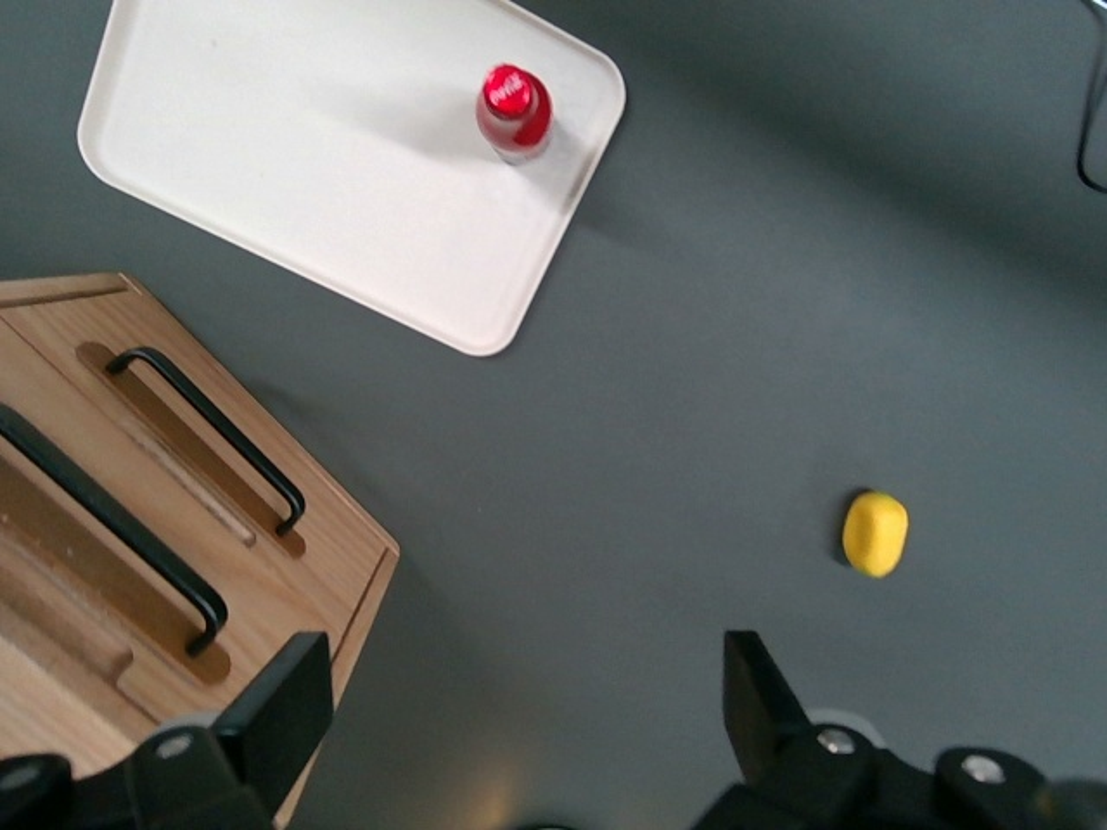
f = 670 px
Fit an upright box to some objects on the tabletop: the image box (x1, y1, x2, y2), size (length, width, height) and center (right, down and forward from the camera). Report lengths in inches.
yellow lemon: [842, 491, 908, 578], [3.1, 1.7, 1.8], [12.1, 4.4, 24.9] in

